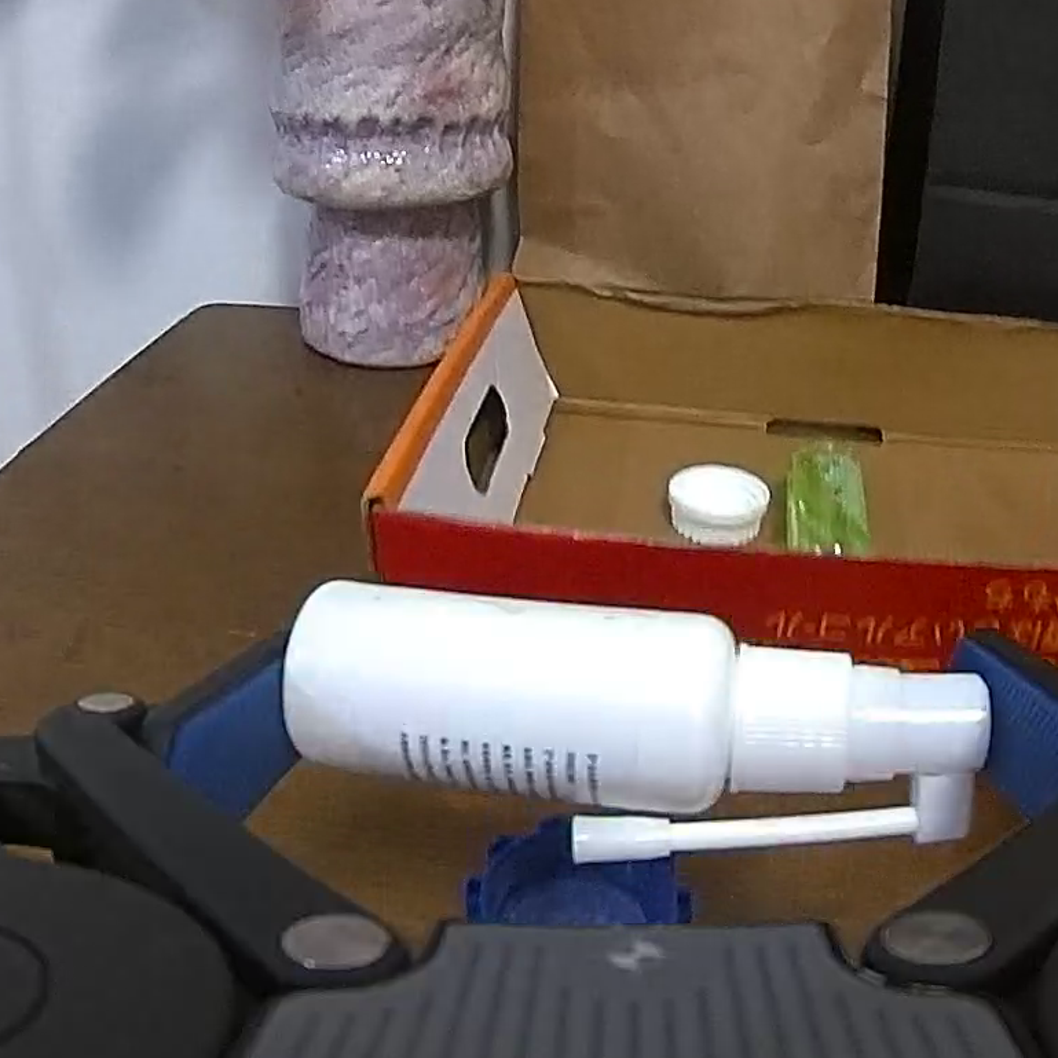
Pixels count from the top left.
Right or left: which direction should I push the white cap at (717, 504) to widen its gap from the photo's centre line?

right

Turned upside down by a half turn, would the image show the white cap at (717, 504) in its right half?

no

